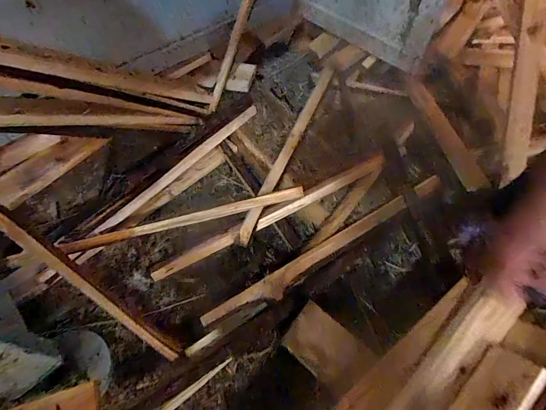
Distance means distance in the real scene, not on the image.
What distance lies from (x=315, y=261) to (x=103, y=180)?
0.450 meters

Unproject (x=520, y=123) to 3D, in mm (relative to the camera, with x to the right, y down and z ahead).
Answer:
(494, -163, 642)

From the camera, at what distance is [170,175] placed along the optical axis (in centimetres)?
59.8

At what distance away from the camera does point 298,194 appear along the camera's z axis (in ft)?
1.810

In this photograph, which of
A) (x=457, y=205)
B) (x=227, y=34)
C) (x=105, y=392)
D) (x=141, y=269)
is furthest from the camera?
(x=227, y=34)

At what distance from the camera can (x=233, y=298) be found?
44.8 cm

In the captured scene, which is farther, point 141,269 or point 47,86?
point 141,269

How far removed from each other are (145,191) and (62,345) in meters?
0.265

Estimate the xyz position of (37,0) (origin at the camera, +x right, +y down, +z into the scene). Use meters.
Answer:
(-0.316, -0.275, 0.432)

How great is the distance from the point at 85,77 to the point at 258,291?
0.416 m

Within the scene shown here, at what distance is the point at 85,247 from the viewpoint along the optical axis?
0.506 metres

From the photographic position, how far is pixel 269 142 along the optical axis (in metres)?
0.656

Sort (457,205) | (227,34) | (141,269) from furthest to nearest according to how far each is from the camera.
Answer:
1. (227,34)
2. (457,205)
3. (141,269)

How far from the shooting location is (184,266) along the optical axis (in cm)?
53.7

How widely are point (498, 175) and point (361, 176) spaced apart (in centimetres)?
26.2

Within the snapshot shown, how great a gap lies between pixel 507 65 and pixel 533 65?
127 mm

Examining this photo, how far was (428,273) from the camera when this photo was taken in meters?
0.556

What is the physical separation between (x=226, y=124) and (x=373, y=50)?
353 mm

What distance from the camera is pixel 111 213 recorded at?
57.2 cm

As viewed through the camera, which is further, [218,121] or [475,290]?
[218,121]

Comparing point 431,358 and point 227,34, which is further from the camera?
point 227,34

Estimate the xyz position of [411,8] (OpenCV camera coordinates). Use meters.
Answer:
(0.253, -0.358, 0.587)

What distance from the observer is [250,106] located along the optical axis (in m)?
0.695
